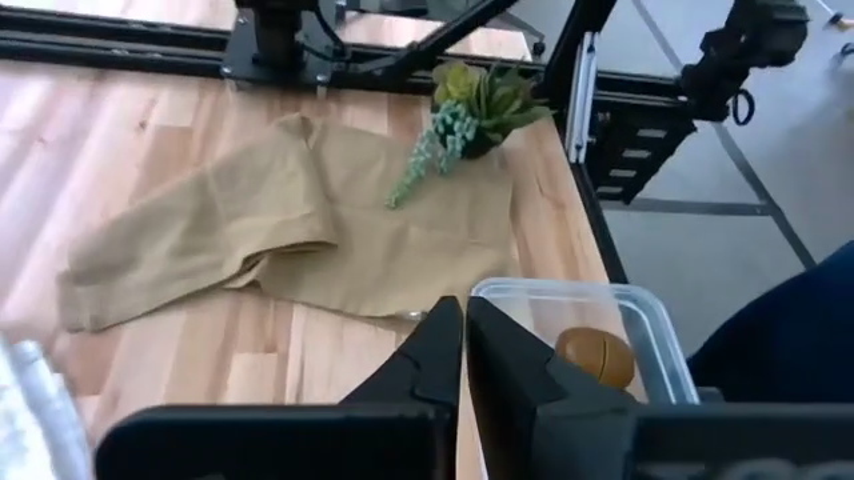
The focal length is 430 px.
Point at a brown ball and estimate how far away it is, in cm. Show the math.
Position in the image: (591, 347)
Edges: (565, 331), (633, 375)
Size in pixels = sqrt((633 - 565)**2 + (375 - 331)**2) = 81 px
True size ~ 6.4 cm
Depth = focal length * true size / size in pixels = 430 * 6.4 / 81 = 34.0 cm
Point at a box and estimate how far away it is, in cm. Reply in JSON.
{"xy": [543, 295], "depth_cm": 36.9}
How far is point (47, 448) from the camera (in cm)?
27.8
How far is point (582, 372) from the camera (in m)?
0.068
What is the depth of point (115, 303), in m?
0.358
